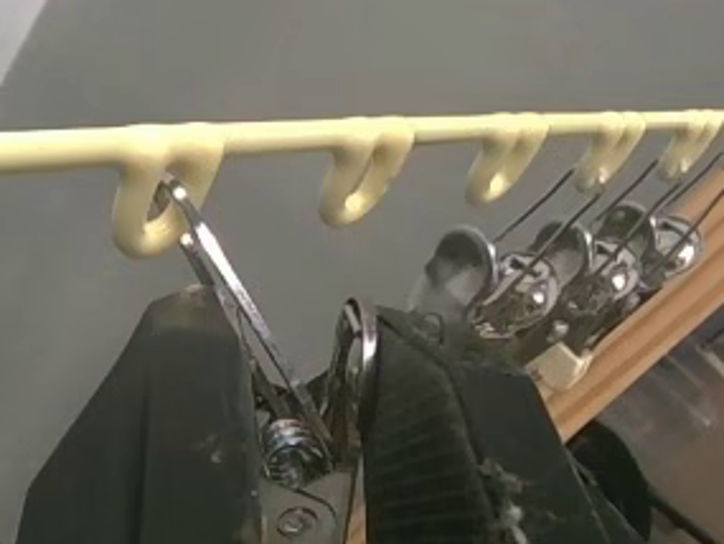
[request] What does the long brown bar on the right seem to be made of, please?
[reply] Wood
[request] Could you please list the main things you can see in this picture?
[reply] Yellow rail with hooks, metal clips, wooden bar, dark gripper jaws
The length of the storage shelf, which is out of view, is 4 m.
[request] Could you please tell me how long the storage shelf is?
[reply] 4 m
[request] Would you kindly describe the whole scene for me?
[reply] A pale yellow rail with a row of loops runs across the upper part of the view against a plain grey background. Shiny metal clips hang from some of the loops, with several on the right next to a brown bar. Two dark jaws reach in from the bottom, close to the nearest clip.
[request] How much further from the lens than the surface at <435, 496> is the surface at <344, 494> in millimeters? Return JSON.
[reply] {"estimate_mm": 30}
